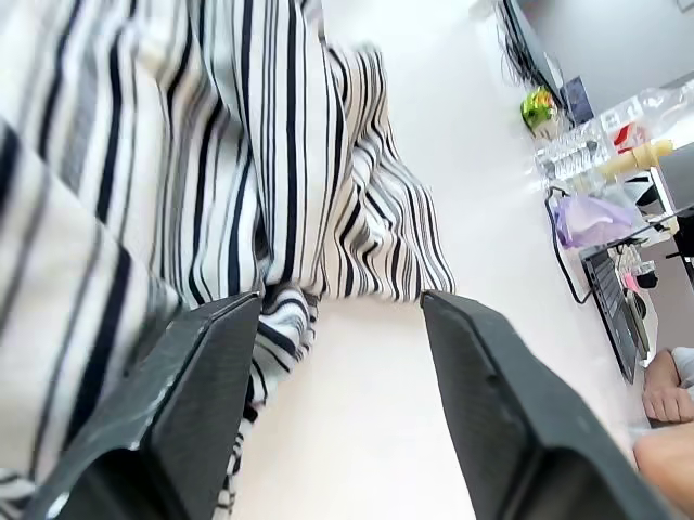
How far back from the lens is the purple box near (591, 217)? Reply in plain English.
Roughly 20.9in.

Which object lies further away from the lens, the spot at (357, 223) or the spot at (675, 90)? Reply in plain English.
The spot at (675, 90) is further.

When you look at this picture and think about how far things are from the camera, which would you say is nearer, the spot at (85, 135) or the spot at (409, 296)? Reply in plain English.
That would be the spot at (85, 135).

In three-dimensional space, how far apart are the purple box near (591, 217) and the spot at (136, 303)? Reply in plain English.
Straight line: 25.3in.

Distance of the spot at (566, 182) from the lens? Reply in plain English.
Maybe 23.6in.

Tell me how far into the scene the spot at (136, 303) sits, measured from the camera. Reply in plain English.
About 3.4in from the camera.

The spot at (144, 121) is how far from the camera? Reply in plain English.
About 4.3in from the camera.

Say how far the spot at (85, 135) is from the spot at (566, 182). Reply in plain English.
Just about 27.9in.

